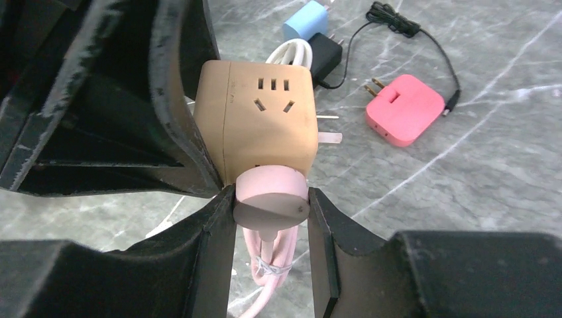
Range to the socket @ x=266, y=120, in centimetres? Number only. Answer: 13.1
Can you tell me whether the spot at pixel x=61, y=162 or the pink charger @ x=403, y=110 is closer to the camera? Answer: spot at pixel x=61, y=162
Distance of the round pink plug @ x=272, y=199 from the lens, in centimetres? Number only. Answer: 12.3
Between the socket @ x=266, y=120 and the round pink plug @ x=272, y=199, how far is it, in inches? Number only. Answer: 1.4
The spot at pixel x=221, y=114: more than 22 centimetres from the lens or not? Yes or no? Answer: no
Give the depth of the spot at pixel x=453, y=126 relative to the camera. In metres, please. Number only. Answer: 0.282
